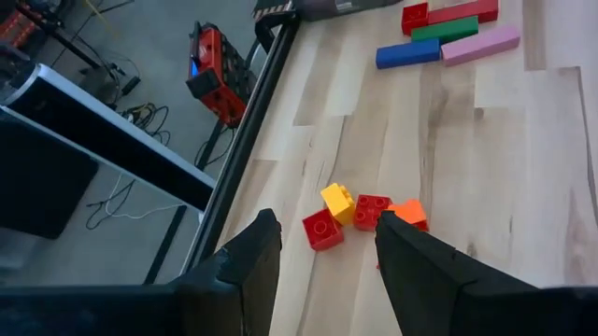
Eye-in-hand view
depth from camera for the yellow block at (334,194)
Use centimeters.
It's 30.3 centimeters away.

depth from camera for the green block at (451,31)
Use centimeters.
It's 35.7 centimeters away.

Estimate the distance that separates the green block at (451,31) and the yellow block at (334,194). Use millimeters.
About 245 millimeters apart.

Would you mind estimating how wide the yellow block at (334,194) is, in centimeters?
About 2.4 centimeters, judging by the image.

